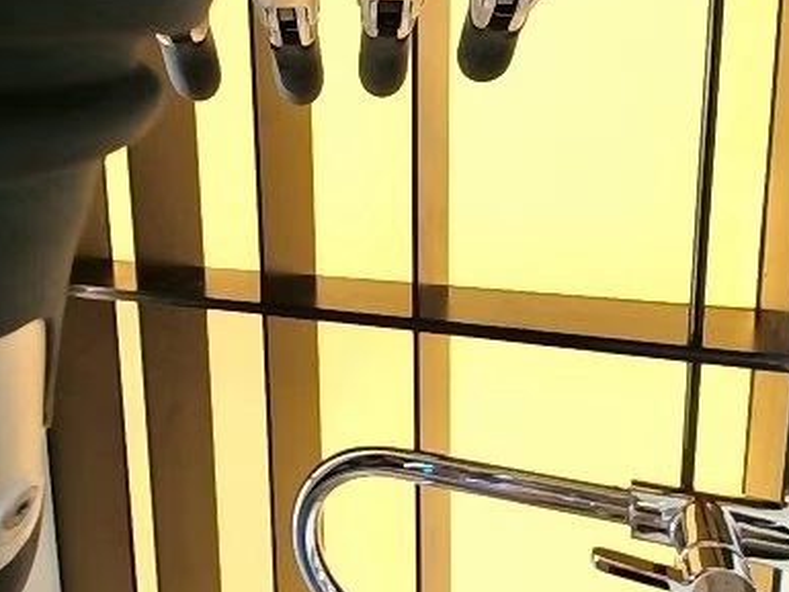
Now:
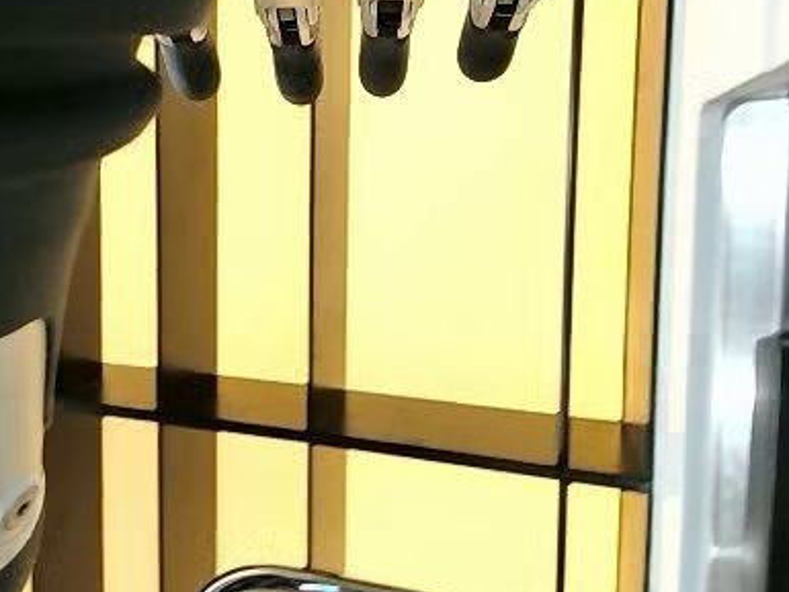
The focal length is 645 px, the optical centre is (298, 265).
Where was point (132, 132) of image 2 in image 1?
on the gripper
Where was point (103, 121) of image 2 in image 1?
on the gripper
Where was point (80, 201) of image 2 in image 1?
on the gripper
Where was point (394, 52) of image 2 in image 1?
on the gripper
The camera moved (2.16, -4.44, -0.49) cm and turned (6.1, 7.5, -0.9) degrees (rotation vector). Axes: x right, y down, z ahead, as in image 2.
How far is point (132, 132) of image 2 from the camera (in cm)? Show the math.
In image 1: it moves with the camera, so can't triangulate
Depth ≈ 6.8 cm
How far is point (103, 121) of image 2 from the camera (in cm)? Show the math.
In image 1: it moves with the camera, so can't triangulate
Depth ≈ 6.3 cm
